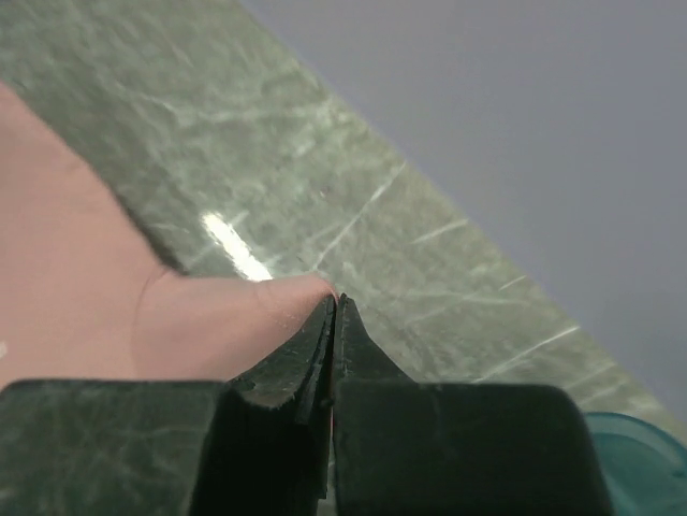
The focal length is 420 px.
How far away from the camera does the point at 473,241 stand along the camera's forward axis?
1.440 ft

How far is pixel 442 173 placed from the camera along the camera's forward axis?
44.2 centimetres

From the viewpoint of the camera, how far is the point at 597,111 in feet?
0.82

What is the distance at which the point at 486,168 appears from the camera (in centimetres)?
37.3

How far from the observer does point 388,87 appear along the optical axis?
41.3 cm

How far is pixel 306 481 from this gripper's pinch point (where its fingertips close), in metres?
0.08

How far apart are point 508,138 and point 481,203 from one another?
4.01 inches

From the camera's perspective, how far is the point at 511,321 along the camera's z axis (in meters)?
0.41

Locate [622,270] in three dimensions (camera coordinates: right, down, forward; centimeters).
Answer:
(20.6, 1.1, 31.9)

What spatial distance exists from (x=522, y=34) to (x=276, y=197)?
284 mm

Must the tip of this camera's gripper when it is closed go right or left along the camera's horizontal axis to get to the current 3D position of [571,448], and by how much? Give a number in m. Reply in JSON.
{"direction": "right", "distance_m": 0.021}

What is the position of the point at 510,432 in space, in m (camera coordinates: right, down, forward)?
(0.012, 0.013, 0.031)

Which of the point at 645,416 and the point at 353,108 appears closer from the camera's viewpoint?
the point at 645,416

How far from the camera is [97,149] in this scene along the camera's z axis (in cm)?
48.1

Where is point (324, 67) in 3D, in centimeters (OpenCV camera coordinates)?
(-3.2, -22.1, 49.2)

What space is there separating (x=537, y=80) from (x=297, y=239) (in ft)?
0.87

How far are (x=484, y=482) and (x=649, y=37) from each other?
0.827ft

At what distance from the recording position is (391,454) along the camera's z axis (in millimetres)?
30

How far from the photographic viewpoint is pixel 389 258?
434 mm

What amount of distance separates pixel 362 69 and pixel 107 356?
413 mm

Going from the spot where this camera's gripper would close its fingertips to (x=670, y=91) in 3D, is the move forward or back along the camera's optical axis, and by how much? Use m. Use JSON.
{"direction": "forward", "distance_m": 0.063}

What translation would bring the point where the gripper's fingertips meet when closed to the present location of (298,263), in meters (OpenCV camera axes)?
(-0.049, -0.010, 0.285)

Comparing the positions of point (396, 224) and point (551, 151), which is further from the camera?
point (396, 224)

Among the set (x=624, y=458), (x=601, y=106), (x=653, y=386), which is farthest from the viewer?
(x=653, y=386)

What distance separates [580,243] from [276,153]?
320 millimetres

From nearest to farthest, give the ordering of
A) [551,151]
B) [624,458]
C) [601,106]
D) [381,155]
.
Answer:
[601,106] → [551,151] → [624,458] → [381,155]

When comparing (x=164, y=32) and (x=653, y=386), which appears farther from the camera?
(x=164, y=32)
